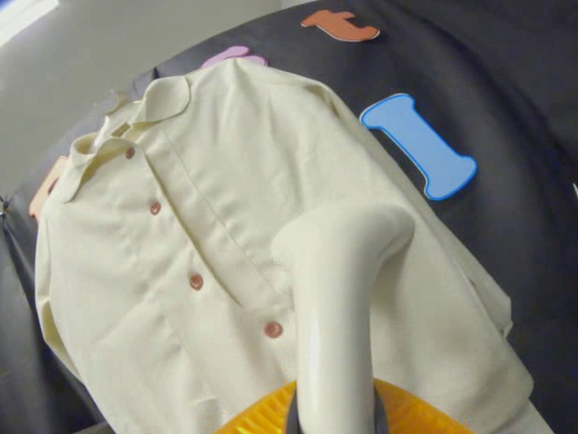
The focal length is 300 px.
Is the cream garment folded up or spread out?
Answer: The cream garment is spread out.
please estimate depth for the hanging cream shirt at (176, 279)
Answer: about 25.8 cm
Between the spot at (354, 163) and the spot at (433, 385), which is at greater depth?
Answer: the spot at (354, 163)
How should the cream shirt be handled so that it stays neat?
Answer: Hold it gently by the edges and avoid bunching or pulling the fabric.
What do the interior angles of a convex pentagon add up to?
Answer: The interior angles of a convex pentagon add up to 540 degrees.
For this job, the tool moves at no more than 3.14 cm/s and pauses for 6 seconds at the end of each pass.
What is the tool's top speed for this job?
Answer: The tool's top speed is 3.14 cm/s.
Distance of the spot at (575, 372) from the lens?
Answer: about 38.3 cm
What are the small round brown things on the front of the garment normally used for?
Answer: Fastening the garment closed
Give me the depth of the spot at (336, 352).
Answer: about 11.1 cm
